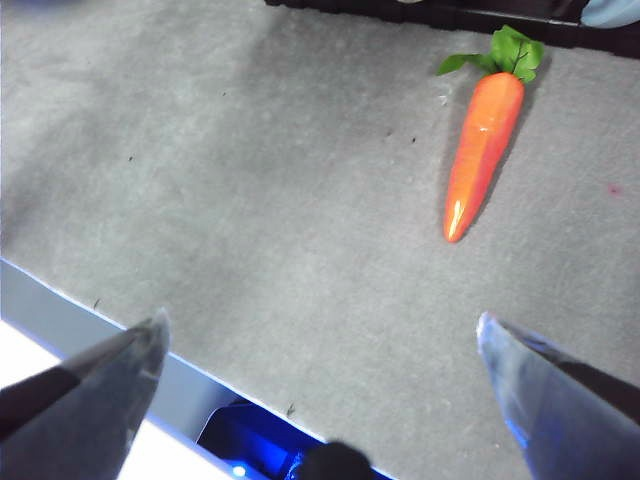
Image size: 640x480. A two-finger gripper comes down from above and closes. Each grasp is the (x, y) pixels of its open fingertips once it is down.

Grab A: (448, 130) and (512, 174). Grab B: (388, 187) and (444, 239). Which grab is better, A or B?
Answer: A

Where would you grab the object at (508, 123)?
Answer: [[443, 159], [511, 172]]

